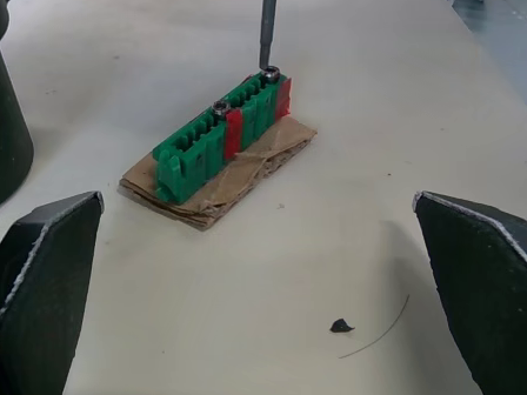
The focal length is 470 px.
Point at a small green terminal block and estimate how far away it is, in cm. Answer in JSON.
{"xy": [195, 153], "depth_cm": 11.0}
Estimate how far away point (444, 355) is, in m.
0.090
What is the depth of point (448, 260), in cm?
8.6
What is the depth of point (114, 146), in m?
0.133
